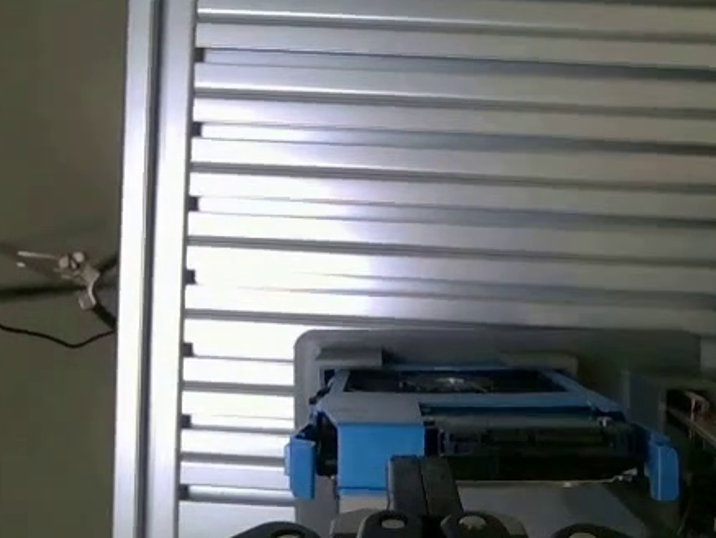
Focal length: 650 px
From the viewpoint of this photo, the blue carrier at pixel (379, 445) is 190 mm away.
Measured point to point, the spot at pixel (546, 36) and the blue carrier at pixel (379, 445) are 257 mm apart.
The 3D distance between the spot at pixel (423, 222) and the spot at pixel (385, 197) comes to 24 mm.
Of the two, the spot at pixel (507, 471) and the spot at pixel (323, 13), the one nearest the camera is the spot at pixel (507, 471).
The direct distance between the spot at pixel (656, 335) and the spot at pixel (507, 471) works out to 191 mm.
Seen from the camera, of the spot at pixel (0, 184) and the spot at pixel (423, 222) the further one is the spot at pixel (0, 184).
